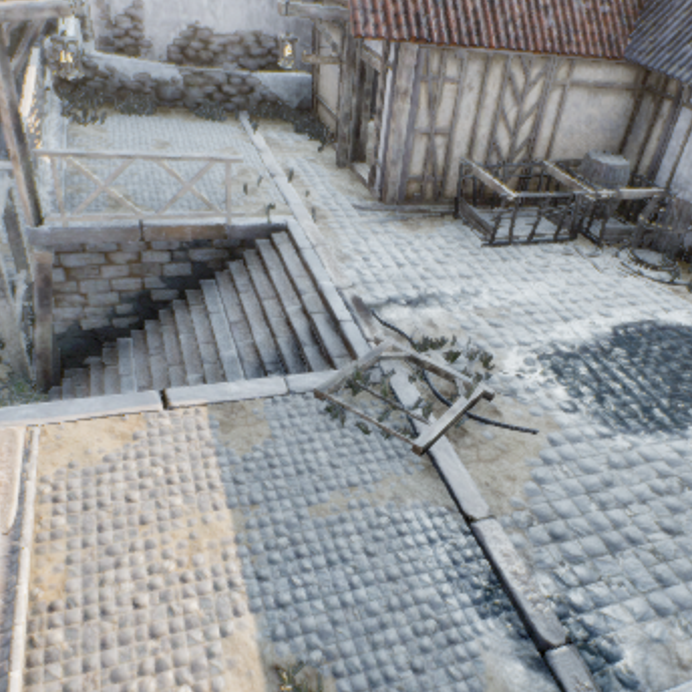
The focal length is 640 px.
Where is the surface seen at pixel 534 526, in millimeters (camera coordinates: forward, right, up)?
(6216, 1911, -1826)

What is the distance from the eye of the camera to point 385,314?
30.8 ft

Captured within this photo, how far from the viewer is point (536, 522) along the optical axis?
626 centimetres

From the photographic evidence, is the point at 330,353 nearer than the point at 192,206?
Yes

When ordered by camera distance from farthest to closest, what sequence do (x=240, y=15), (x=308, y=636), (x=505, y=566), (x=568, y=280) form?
1. (x=240, y=15)
2. (x=568, y=280)
3. (x=505, y=566)
4. (x=308, y=636)

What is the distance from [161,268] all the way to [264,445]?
569cm

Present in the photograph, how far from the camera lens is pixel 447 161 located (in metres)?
12.5

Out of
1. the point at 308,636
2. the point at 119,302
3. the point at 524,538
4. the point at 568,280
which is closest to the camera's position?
the point at 308,636

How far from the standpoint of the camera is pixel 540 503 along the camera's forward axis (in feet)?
21.2

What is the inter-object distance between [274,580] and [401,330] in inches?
169

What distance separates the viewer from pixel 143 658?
491 cm

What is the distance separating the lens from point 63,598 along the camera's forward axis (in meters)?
5.31

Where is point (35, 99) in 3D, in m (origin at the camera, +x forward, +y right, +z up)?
(13.29, -5.84, 4.63)

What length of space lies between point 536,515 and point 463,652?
5.84ft

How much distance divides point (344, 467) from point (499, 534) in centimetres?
175

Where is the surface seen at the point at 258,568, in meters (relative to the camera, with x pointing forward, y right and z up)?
(5.65, -0.75, -1.98)

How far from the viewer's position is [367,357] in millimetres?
8118

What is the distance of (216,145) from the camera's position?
14662 mm

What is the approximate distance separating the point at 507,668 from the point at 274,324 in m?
6.20

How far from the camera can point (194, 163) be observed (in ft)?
44.7

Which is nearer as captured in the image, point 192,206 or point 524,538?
point 524,538

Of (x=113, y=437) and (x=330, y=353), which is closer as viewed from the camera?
(x=113, y=437)

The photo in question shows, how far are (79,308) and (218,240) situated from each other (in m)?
2.64
